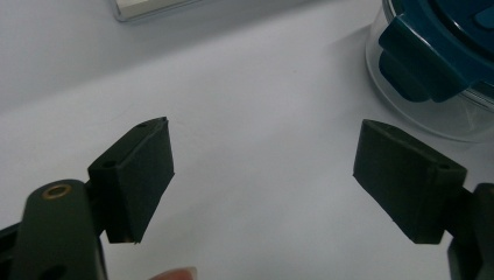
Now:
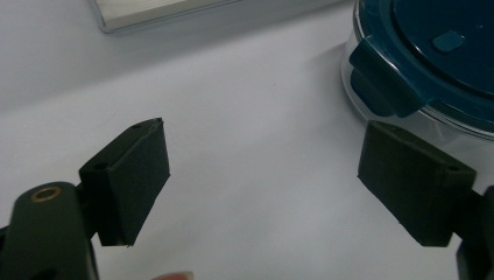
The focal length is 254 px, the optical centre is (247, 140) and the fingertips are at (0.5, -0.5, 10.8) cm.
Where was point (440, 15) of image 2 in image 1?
out of view
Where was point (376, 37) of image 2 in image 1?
[411, 15]
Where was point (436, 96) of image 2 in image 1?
[480, 77]
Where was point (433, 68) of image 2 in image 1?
[476, 47]
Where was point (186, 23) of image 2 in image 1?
[202, 10]
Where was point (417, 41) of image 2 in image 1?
[457, 17]
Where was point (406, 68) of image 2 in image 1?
[444, 47]
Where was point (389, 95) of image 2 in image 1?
[425, 78]
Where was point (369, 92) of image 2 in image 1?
[401, 76]
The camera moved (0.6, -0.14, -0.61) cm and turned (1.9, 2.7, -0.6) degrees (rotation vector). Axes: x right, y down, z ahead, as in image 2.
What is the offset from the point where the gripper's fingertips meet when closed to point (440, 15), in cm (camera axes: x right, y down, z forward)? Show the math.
Same point in image 1: out of view, so can't triangulate
Depth by eye ≈ 15.4 cm
Right of the camera ≈ 11.9 cm
Down from the camera ≈ -7.6 cm
Offset = (right, down, depth) - fingertips = (11.9, -7.6, 15.4) - (0.5, -0.5, 10.8) = (11.4, -7.1, 4.6) cm
If I closed now, would that point be between the fingertips? no
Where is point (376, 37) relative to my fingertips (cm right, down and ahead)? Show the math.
Same point in image 1: (411, 15)
Lens distortion: small
Corrected for the turn = (411, 15) rotated by (-1.9, -2.7, 0.6) degrees = (393, 30)
Parallax in x = 393 - 376 = 17 px
Pixels from centre = 393 - 247 = 146 px
Depth = (focal length * move right - pixels from centre * move ahead) / parallax = (254 * 0.6 - 146 * (-0.61)) / 17 = (152.4 - (-89.06)) / 17 = 241.46 / 17 = 14.2 cm
Right of the camera = (x - centre x) * depth / focal length = (376 - 247) * 14.2 / 254 = 7.2 cm
Down from the camera = (y - centre y) * depth / focal length = (37 - 140) * 14.2 / 254 = -5.8 cm
Offset = (right, down, depth) - fingertips = (7.2, -5.8, 14.2) - (0.5, -0.5, 10.8) = (6.7, -5.3, 3.4) cm
If I closed now, would that point be between the fingertips? no
